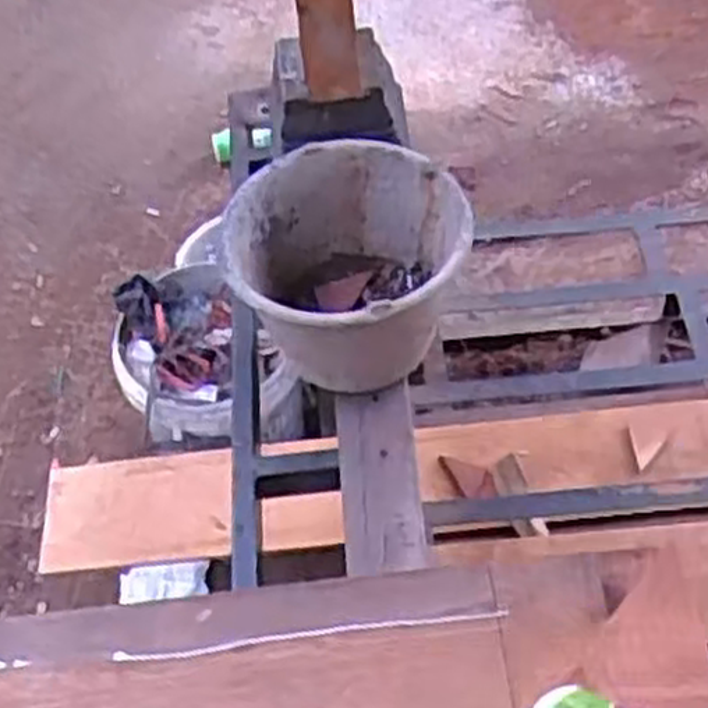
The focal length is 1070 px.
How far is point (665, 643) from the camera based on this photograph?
55.1 centimetres

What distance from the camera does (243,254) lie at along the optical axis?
1.188m

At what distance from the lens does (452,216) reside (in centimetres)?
123.5

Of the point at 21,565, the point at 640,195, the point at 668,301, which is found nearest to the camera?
the point at 21,565

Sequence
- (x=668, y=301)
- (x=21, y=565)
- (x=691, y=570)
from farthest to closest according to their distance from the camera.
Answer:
(x=668, y=301) > (x=21, y=565) > (x=691, y=570)

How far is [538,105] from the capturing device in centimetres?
241.6

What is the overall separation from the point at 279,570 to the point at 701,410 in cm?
70.0

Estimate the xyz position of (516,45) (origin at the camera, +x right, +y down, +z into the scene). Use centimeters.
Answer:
(36.6, -69.4, 242.8)

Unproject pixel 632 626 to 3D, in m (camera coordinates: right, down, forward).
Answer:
(0.148, 0.145, 0.562)

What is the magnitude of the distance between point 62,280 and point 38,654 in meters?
1.590

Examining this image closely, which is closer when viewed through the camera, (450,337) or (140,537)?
(140,537)

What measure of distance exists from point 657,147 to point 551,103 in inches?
10.12

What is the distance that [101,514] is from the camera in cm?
156.8

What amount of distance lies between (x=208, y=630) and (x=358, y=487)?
63.9 centimetres

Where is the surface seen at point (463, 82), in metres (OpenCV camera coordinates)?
(0.242, -0.598, 2.382)

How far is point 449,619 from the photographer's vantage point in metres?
0.590

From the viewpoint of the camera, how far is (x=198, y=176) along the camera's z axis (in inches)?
85.92

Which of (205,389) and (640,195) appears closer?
(205,389)

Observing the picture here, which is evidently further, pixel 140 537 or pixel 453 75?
pixel 453 75

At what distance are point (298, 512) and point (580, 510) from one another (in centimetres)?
39.9

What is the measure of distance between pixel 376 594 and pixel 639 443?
1.103 metres

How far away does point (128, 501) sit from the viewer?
1581mm

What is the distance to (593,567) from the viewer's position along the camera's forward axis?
1.998 ft
